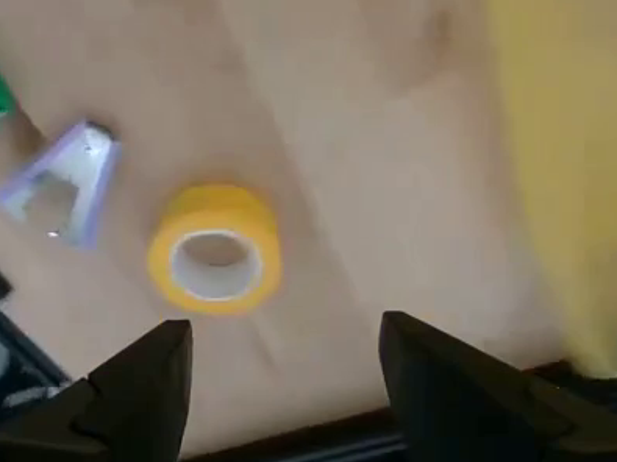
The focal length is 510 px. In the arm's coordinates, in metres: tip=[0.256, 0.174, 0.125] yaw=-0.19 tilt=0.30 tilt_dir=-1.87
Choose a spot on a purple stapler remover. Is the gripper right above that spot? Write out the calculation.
Purple stapler remover: at (63, 184)
Where the gripper would land: (272, 103)
Offset right in the picture ~ -0.091 m
Offset up in the picture ~ -0.034 m
Picture right, in the arm's axes = (cos(yaw), sin(yaw)) = (cos(-0.19), sin(-0.19)) = (0.982, -0.189)
Picture up, in the arm's axes = (-sin(yaw), cos(yaw)) = (0.189, 0.982)
Move = offset right * picture right + offset up * picture up = -0.091 * (0.982, -0.189) + (-0.034) * (0.189, 0.982) = (-0.096, -0.016) m
New position = tip + move = (0.256, 0.174) + (-0.096, -0.016) = (0.160, 0.158) m
Length of the move = sqrt((-0.096)**2 + (-0.016)**2) = 0.097 m
Lined up (within 0.02 m)? 0.097 >= 0.02, so no
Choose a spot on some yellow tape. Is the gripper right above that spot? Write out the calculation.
Yellow tape: at (214, 250)
Where the gripper would land: (272, 103)
Offset right in the picture ~ -0.026 m
Offset up in the picture ~ -0.077 m
Picture right, in the arm's axes = (cos(yaw), sin(yaw)) = (cos(-0.19), sin(-0.19)) = (0.982, -0.189)
Picture up, in the arm's axes = (-sin(yaw), cos(yaw)) = (0.189, 0.982)
Move = offset right * picture right + offset up * picture up = -0.026 * (0.982, -0.189) + (-0.077) * (0.189, 0.982) = (-0.040, -0.071) m
New position = tip + move = (0.256, 0.174) + (-0.040, -0.071) = (0.216, 0.103) m
Length of the move = sqrt((-0.040)**2 + (-0.071)**2) = 0.081 m
Lined up (within 0.02 m)? 0.081 >= 0.02, so no
